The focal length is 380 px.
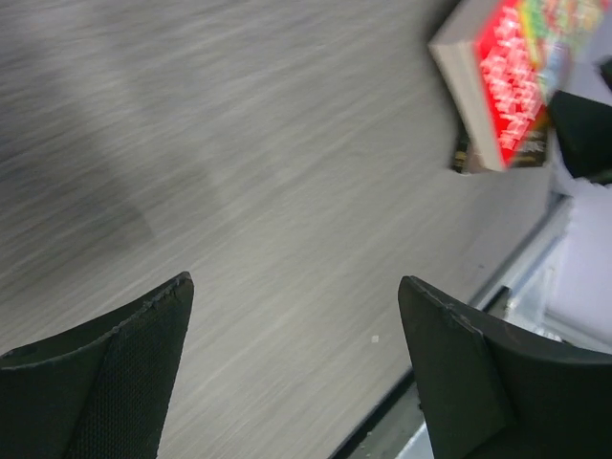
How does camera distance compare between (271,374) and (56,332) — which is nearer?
(56,332)

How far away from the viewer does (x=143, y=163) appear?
5.89 inches

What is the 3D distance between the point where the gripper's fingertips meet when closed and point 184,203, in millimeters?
62

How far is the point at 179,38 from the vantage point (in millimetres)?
141

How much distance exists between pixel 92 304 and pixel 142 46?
10.5 cm

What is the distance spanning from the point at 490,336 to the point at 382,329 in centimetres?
26.4

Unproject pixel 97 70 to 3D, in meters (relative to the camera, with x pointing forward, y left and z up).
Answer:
(0.128, 0.072, 0.055)

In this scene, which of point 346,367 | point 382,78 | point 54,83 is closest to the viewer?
point 54,83

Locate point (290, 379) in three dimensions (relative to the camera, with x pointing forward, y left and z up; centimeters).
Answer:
(27.0, 1.2, -10.6)

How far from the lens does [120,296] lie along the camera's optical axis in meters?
0.164

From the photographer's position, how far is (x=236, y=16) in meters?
0.152

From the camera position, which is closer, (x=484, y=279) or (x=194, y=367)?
(x=194, y=367)

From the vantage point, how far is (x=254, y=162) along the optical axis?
0.183 m

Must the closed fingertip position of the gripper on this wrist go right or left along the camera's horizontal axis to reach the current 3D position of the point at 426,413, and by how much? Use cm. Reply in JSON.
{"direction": "right", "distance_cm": 4.0}

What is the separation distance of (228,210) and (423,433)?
18.22 inches

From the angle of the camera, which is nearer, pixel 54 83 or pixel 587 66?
pixel 54 83

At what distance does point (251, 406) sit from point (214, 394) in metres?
0.040

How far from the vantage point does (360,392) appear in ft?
1.154

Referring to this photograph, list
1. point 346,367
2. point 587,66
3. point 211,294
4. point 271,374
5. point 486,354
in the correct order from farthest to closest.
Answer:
point 587,66, point 346,367, point 271,374, point 211,294, point 486,354

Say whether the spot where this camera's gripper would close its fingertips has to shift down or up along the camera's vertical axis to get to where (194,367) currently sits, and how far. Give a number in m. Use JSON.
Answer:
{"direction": "down", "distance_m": 0.057}

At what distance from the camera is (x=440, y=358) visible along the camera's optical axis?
0.339 ft

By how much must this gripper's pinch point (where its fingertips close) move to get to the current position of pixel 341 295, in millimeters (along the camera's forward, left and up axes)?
(124, -29, -29)

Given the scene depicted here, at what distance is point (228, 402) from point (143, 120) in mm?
176

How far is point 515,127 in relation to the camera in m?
0.286

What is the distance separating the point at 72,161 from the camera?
5.23 inches

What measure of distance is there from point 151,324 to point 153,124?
0.269ft

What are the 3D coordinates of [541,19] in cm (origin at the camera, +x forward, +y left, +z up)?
(25.2, -15.9, 14.4)
